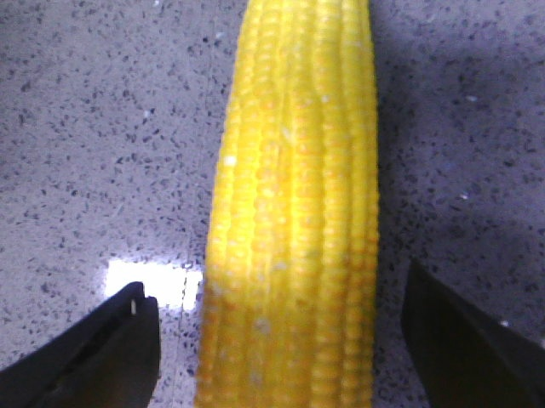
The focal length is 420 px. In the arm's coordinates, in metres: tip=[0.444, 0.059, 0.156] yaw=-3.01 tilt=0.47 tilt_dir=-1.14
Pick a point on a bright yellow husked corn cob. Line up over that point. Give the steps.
Bright yellow husked corn cob: pixel (288, 309)
Spot straight below the gripper: (280, 309)
Error right in the picture ≈ 0.003 m
Error up in the picture ≈ 0.002 m
Picture right, in the arm's axes = (cos(yaw), sin(yaw)) = (cos(-3.01), sin(-3.01)) = (-0.991, -0.131)
Picture up, in the arm's axes = (-sin(yaw), cos(yaw)) = (0.131, -0.991)
Move = error right · picture right + error up · picture up = 0.003 · (-0.991, -0.131) + 0.002 · (0.131, -0.991) = (-0.003, -0.002) m
New position = tip + move = (0.444, 0.059) + (-0.003, -0.002) = (0.441, 0.057) m
Distance to move = √((-0.003)² + (-0.002)²) = 0.004 m
Lined up before moving (within 0.02 m)? 0.004 < 0.02, so yes
